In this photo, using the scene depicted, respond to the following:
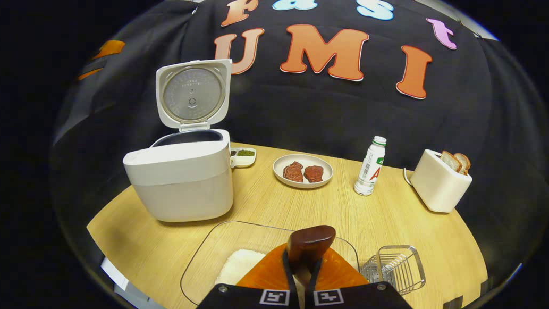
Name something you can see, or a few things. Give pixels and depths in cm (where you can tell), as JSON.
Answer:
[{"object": "small sauce dish", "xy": [242, 156], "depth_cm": 64.5}, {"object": "wooden spoon", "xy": [310, 242], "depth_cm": 8.6}, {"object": "clear tray", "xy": [208, 255]}, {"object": "rice cooker", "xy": [182, 176], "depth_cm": 26.4}, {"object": "wire chopstick holder", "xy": [397, 266]}, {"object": "wooden table", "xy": [134, 240]}]

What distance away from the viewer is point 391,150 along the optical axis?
0.66 metres

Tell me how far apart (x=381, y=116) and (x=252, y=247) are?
0.73 meters

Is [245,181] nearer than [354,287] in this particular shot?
No

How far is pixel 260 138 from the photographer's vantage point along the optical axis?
0.87 meters

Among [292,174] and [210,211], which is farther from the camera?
[292,174]

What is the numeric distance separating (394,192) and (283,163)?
0.41 metres

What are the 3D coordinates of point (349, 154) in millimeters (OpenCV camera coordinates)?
(351, -4, 742)

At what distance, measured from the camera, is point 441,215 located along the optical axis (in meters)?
0.29

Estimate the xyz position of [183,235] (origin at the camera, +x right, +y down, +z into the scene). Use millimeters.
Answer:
(-205, 185, 288)

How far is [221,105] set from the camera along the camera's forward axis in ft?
1.61

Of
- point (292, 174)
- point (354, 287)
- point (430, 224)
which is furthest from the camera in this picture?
point (292, 174)

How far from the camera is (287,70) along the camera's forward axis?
2.223ft

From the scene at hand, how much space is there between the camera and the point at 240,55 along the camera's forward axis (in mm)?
711

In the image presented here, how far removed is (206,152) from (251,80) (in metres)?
0.62

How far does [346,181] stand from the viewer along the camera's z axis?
518mm

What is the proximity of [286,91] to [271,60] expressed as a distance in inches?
7.66

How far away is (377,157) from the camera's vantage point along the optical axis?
392 millimetres
